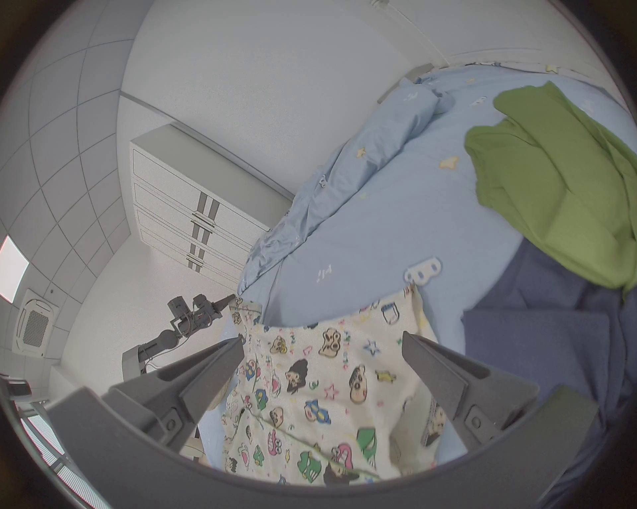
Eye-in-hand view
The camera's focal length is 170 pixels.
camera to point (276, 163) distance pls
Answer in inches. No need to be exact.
58 in.
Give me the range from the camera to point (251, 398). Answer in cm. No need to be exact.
33 cm.
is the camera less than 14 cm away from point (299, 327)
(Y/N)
N.
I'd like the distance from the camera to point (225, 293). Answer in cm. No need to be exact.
236 cm.
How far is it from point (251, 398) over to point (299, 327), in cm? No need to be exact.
24 cm.
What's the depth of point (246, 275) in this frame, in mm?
1040 mm.
